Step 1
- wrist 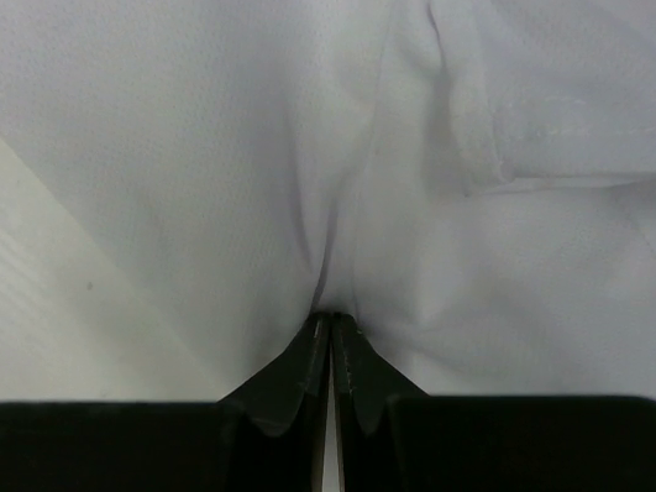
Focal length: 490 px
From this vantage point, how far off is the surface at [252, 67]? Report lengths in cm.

11.6 centimeters

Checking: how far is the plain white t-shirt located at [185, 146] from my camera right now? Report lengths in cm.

12.1 centimeters

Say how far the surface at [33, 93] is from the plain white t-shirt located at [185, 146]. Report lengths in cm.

3.6 centimeters

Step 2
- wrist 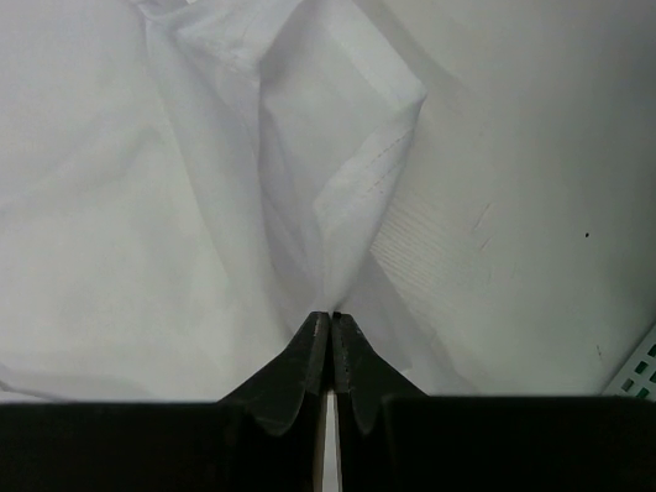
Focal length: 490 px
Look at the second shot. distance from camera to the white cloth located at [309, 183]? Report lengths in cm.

21.6 centimeters

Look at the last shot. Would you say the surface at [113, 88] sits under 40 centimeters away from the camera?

yes

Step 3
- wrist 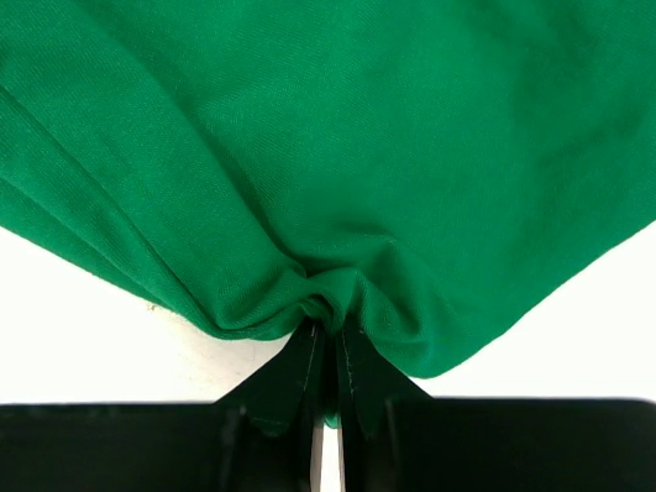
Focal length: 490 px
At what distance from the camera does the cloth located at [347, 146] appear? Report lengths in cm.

13.6 centimeters

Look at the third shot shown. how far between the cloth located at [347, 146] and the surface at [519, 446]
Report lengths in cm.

11.2 centimeters

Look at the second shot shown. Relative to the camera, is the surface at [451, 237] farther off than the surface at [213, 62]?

yes

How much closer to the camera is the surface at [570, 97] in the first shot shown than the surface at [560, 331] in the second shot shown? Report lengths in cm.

12.7 centimeters

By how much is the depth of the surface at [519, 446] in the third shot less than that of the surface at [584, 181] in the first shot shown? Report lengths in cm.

9.7 centimeters

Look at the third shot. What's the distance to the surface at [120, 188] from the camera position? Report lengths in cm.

12.6 centimeters

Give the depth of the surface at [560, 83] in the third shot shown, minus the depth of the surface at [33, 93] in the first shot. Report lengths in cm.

2.6 centimeters

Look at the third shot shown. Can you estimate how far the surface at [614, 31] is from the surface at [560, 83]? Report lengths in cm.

1.8 centimeters

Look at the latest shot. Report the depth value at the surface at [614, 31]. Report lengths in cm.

13.3 centimeters

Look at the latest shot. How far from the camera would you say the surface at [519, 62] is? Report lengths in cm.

13.7 centimeters

